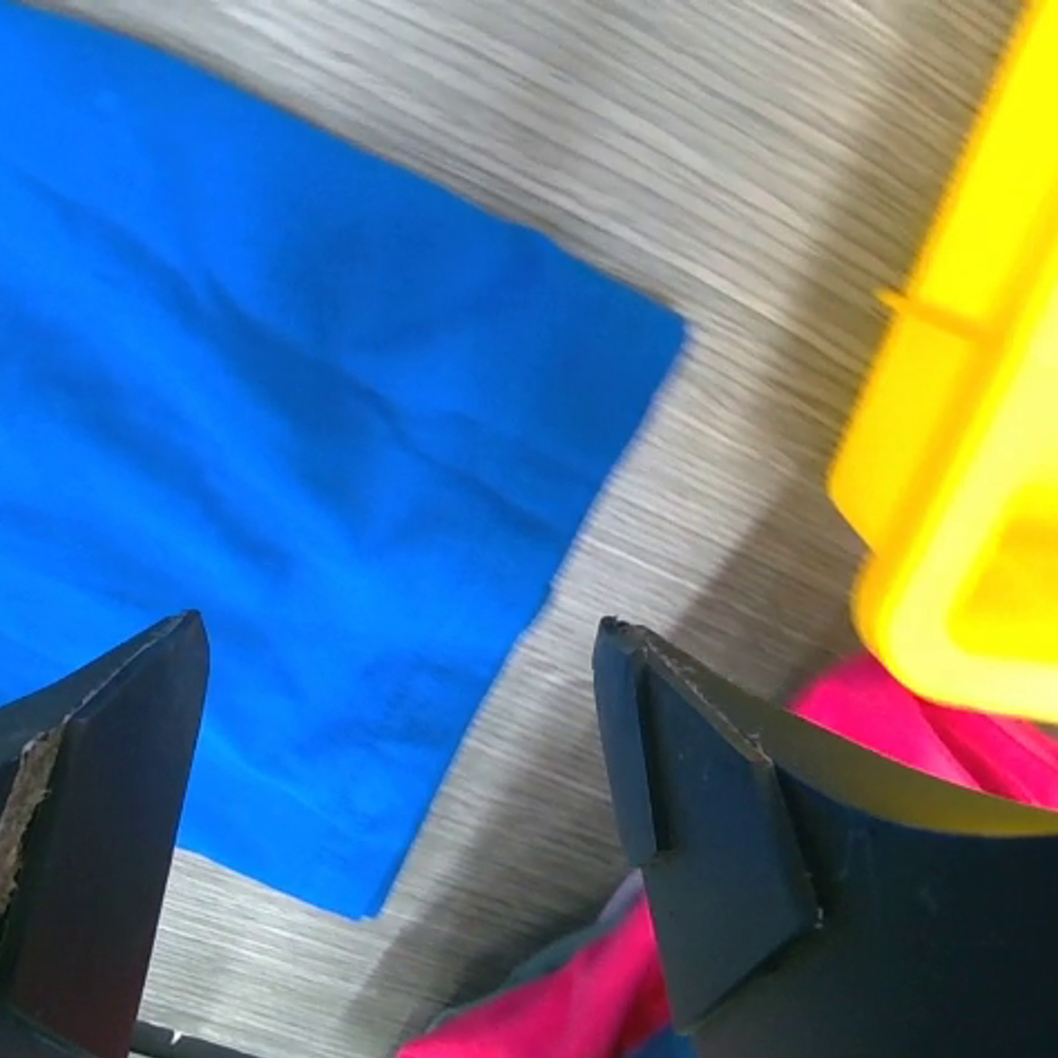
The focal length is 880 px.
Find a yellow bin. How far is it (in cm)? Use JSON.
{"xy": [983, 463], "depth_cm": 14.1}
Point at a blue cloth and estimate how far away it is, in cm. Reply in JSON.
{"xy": [90, 351], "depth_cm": 19.1}
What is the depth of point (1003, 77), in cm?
16.8
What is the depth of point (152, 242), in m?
0.18
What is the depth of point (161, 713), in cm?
12.4
